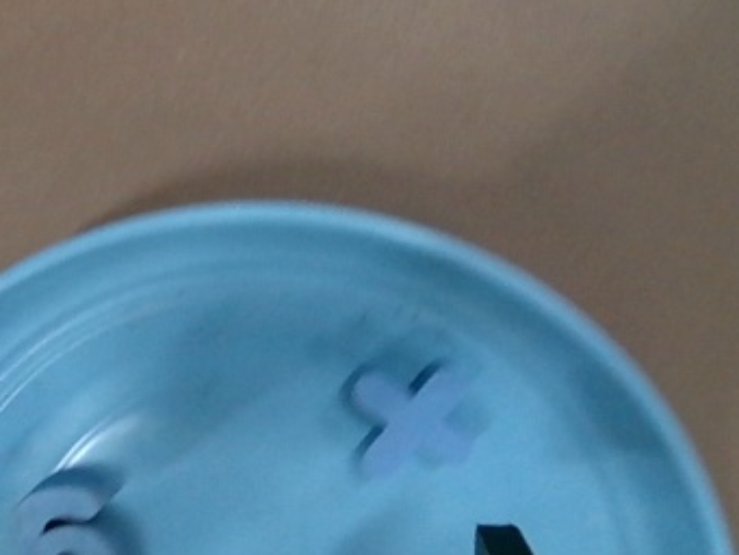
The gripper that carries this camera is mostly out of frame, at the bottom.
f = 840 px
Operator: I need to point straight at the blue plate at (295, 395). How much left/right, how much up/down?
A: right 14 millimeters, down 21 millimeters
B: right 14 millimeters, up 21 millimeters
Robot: B
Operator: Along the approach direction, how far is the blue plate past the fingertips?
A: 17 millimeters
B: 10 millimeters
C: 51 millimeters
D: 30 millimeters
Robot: D
